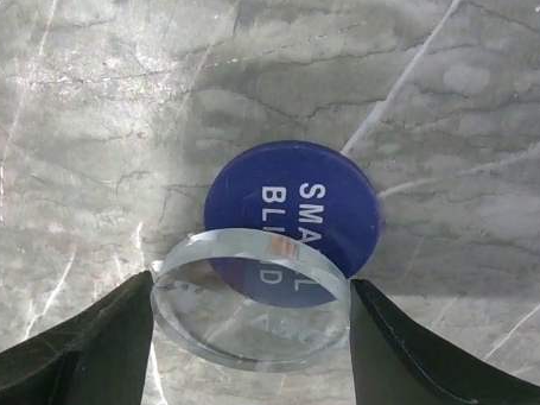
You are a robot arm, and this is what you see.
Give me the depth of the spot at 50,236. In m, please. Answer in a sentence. That's 0.156 meters.
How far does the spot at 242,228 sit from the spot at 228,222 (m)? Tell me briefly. Roughly 0.004 meters in a straight line.
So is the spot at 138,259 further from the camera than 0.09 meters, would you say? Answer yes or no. Yes.
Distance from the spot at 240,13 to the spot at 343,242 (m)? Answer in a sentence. I get 0.064 meters.
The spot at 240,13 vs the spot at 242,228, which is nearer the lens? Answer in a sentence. It's the spot at 240,13.
